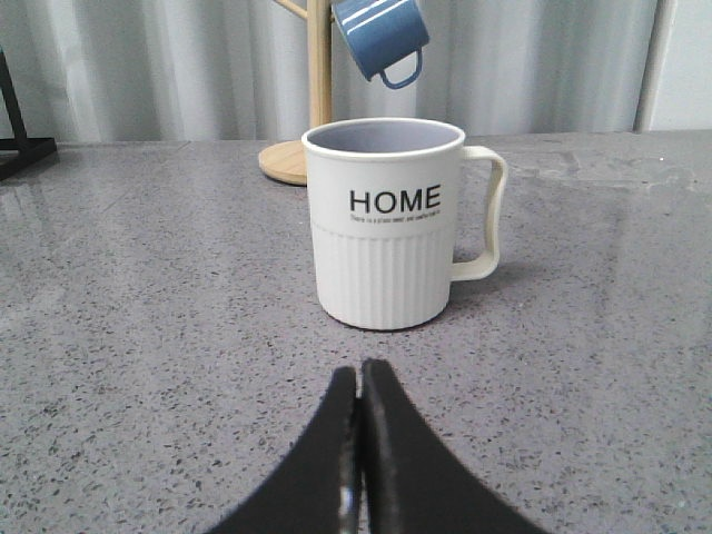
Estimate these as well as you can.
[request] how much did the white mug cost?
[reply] i can't tell the price from a photo.
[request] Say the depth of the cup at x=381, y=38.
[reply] The camera is 45.0 centimeters from the cup at x=381, y=38.
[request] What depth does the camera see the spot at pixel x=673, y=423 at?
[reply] Roughly 21.6 centimeters.
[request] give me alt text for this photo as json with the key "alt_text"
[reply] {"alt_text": "a white mug with the word home on it stands on a grey speckled surface, with a blue mug hanging from a wooden stand behind it"}
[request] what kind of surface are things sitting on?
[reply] they're on a grey, speckled surface that looks like a countertop or table.
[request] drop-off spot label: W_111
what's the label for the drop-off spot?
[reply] it's W_111
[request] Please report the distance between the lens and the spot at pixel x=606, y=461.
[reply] Approximately 20.0 centimeters.
